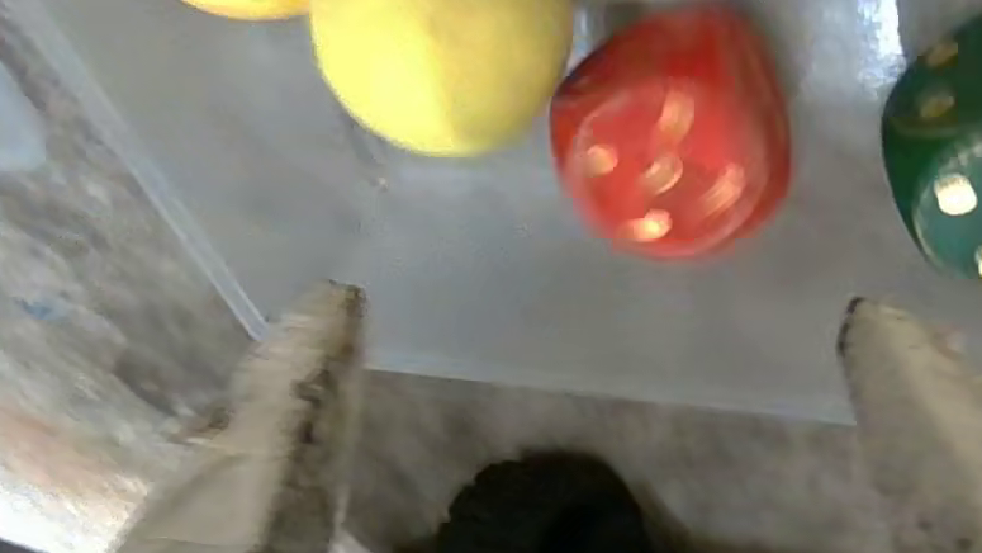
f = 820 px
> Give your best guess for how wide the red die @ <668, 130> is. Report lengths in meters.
Around 0.055 meters
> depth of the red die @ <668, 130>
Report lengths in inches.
Around 7.3 inches
